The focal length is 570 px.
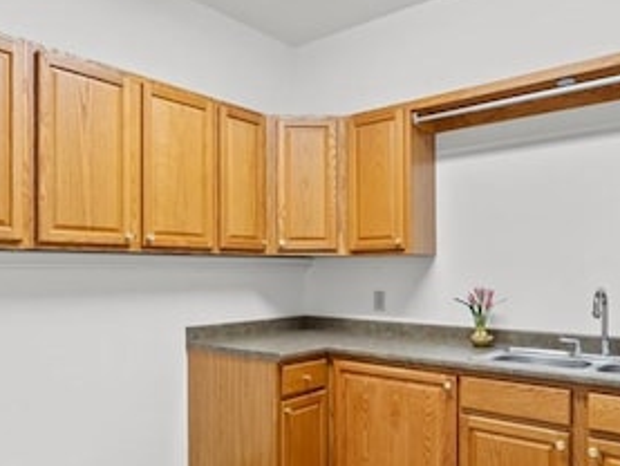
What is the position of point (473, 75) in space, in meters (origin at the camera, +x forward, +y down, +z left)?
(3.10, -0.81, -0.83)

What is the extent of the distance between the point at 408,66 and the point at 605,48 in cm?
99

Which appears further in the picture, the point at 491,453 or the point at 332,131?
the point at 332,131

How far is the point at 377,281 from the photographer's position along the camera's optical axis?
3504 mm

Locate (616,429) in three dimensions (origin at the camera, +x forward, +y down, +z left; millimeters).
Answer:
(2110, 712, -1091)

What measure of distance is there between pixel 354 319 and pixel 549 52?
5.86 feet

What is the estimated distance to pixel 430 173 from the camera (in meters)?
3.29

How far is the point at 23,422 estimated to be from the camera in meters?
2.28

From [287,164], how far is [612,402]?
195cm

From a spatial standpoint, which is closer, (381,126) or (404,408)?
(404,408)

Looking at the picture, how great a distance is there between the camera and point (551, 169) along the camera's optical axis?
2946mm

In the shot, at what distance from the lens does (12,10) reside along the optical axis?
2.36m

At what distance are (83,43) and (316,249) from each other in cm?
159

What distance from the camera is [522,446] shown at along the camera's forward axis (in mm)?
2307

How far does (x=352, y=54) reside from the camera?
3.60 metres

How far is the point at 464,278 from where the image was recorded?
10.4ft

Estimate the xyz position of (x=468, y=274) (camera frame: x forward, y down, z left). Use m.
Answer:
(3.14, 0.23, -0.84)

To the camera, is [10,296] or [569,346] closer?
[10,296]

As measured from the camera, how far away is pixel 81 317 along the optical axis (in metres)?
2.53

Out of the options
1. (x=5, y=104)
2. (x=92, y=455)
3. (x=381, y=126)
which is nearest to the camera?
(x=5, y=104)

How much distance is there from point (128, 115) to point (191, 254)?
2.44ft

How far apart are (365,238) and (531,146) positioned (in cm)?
95

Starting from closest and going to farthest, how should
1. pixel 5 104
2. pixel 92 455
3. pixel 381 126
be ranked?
pixel 5 104 → pixel 92 455 → pixel 381 126
